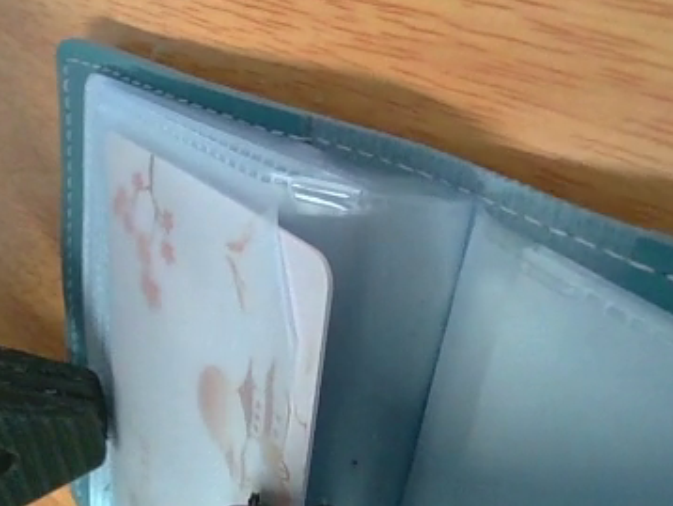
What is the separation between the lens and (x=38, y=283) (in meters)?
0.16

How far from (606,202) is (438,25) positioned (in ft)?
0.09

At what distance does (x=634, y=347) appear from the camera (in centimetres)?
7.0

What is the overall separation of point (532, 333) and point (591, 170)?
0.02 metres

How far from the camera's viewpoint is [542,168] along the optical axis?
7.8 cm

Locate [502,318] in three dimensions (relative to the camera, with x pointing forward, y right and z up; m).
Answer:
(0.080, 0.017, -0.007)

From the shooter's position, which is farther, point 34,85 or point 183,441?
point 34,85

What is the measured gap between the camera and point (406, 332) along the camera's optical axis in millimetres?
83

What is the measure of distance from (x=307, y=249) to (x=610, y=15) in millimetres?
36

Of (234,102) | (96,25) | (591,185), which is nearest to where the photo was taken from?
(591,185)

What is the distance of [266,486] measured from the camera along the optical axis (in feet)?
0.29

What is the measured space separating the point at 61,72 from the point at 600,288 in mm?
100

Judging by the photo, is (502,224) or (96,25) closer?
(502,224)

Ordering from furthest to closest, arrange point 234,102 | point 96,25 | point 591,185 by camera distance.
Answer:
point 96,25, point 234,102, point 591,185

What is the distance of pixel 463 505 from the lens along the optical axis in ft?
0.28

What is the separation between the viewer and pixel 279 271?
81 millimetres

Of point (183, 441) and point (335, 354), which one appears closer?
point (335, 354)

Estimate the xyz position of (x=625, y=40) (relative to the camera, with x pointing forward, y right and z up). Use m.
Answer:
(0.071, 0.026, 0.020)

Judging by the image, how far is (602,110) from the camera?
7.3 cm

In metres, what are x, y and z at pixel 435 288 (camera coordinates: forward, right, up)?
(0.083, 0.011, -0.004)

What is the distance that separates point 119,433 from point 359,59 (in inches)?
3.08

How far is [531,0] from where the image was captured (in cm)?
7.6

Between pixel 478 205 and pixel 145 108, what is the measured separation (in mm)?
49
